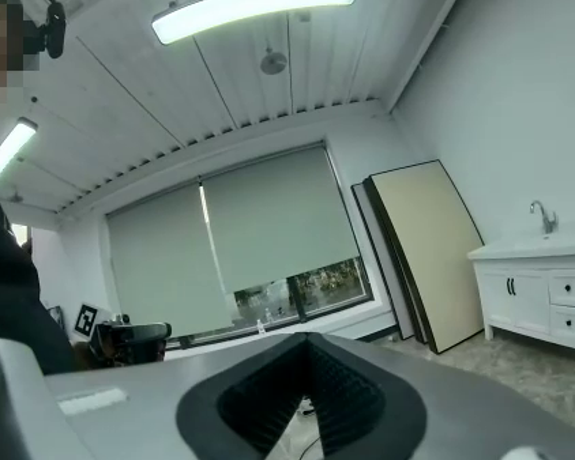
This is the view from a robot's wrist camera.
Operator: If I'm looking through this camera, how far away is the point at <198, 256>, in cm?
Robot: The point at <198, 256> sits 263.1cm from the camera.
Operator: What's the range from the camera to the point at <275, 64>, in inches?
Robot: The z-distance from the camera to the point at <275, 64> is 51.1in.
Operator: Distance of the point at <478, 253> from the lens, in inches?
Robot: The point at <478, 253> has a depth from the camera of 47.2in.
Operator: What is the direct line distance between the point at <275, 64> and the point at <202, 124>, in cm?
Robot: The 3D distance between the point at <275, 64> and the point at <202, 124> comes to 130.0cm.
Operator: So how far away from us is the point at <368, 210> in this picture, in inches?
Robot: The estimated depth of the point at <368, 210> from the camera is 86.7in.
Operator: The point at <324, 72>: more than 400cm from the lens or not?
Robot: no
